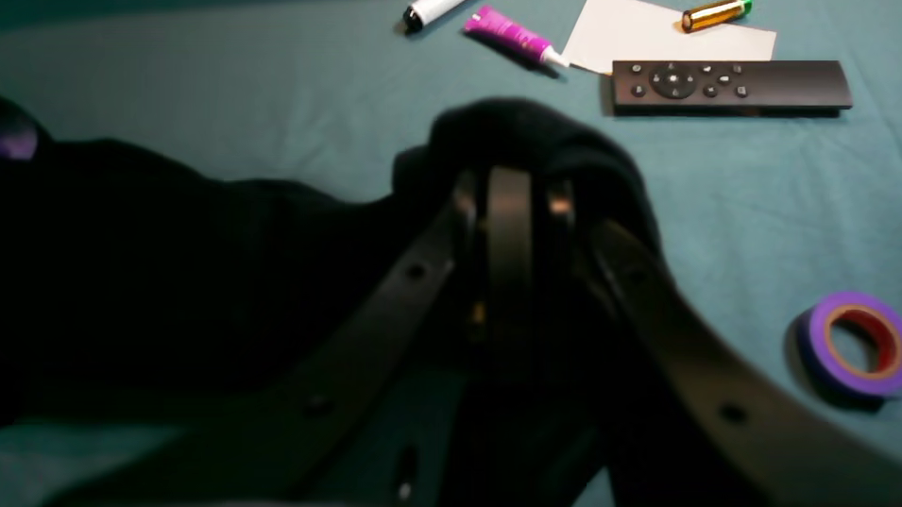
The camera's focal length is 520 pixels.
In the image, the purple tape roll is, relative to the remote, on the right.
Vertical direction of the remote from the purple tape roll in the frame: up
